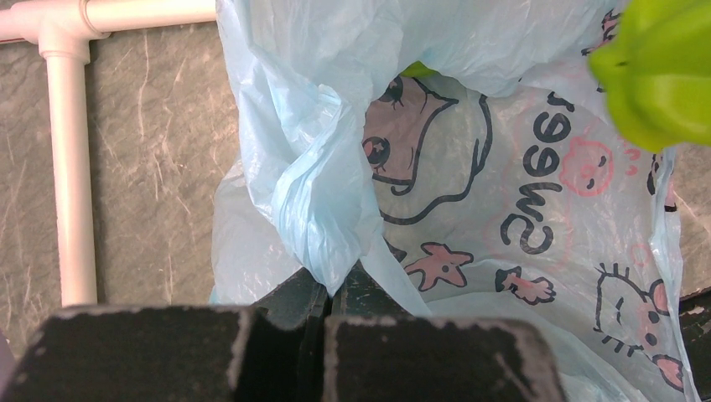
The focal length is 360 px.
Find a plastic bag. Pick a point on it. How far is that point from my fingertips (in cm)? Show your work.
Where the fingertips would meet: pixel (339, 245), depth ≈ 14.9 cm
Plastic bag: pixel (487, 196), depth ≈ 27.8 cm
Forward = object depth - fingertip depth = 27.8 - 14.9 = 12.9 cm
Right of the fingertips ≈ 10.8 cm
Down from the fingertips ≈ -2.3 cm
Total distance = √(forward² + right² + down²) = √(12.9² + 10.8² + (-2.3)²) = 17.0 cm
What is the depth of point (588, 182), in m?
0.252
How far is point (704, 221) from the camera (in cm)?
25.9
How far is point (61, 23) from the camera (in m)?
0.291
